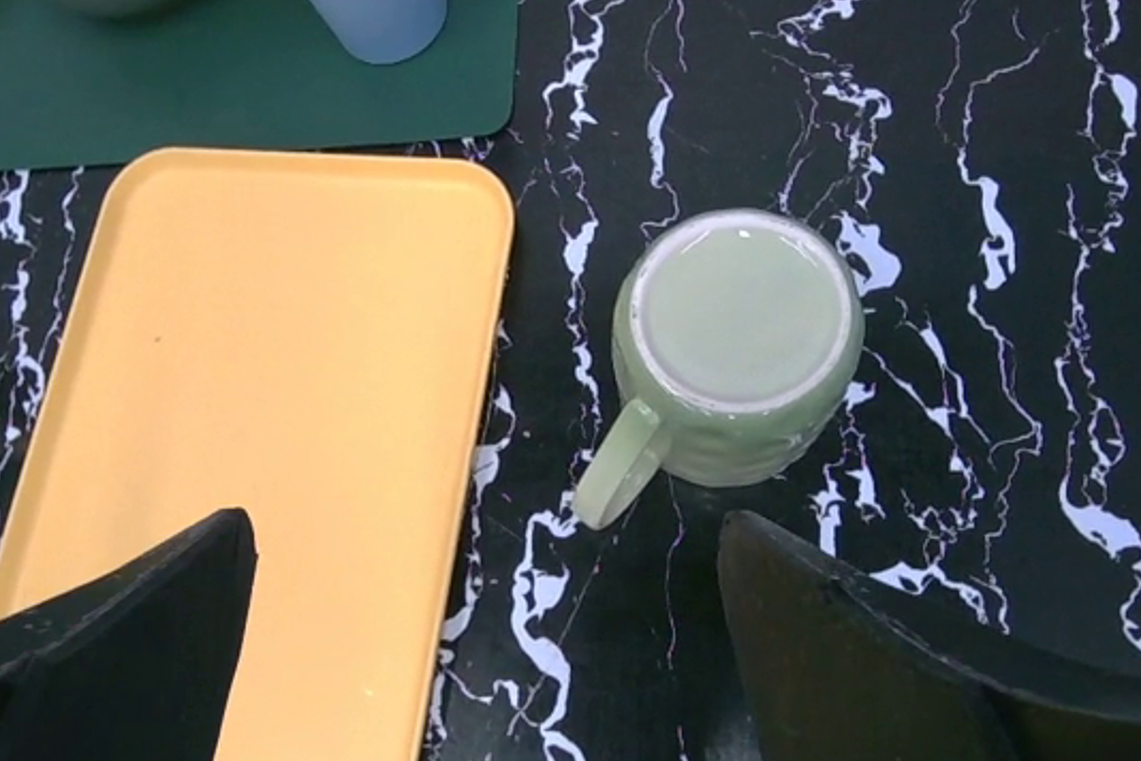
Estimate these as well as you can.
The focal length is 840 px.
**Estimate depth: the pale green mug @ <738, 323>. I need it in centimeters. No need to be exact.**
27

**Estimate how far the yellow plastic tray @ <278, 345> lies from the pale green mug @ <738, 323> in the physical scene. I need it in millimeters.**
224

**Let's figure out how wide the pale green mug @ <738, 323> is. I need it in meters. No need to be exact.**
0.07

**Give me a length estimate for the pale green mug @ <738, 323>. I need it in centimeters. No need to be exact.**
11

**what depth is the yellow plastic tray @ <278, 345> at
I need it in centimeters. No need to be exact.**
40

